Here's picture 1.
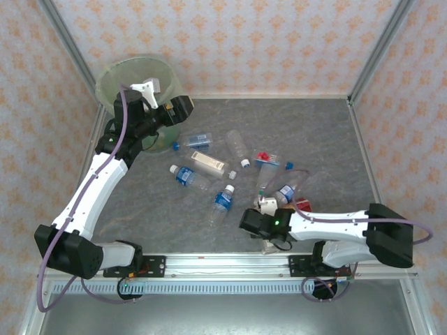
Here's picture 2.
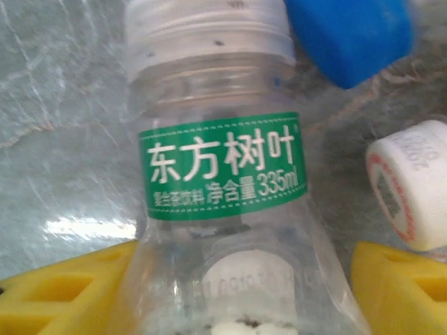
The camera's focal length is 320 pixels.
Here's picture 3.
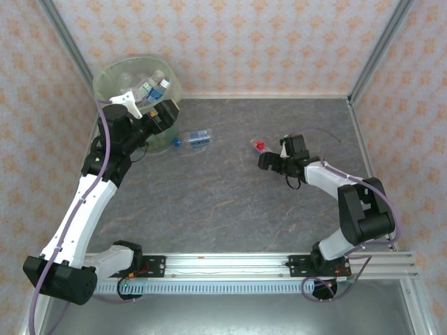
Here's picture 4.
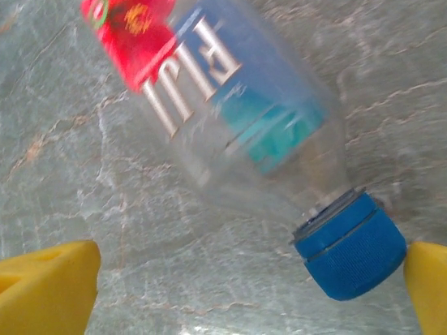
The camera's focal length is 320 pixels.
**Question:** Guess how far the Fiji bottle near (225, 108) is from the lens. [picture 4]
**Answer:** 3.7 in.

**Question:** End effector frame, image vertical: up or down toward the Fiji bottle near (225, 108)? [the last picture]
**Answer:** It has to go up to point at the Fiji bottle near (225, 108).

